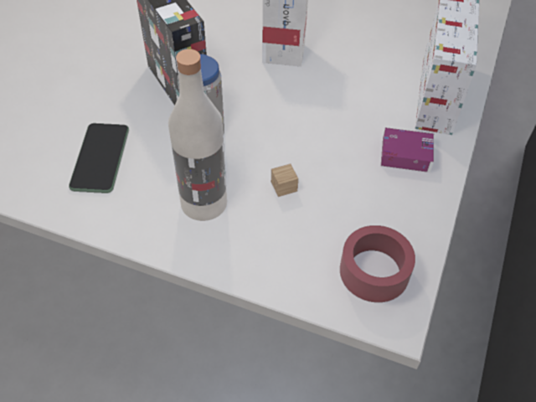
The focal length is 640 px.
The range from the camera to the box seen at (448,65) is 103.2 cm.
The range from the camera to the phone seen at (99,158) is 109.2 cm.
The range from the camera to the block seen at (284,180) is 103.3 cm.
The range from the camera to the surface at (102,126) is 113.8 cm.
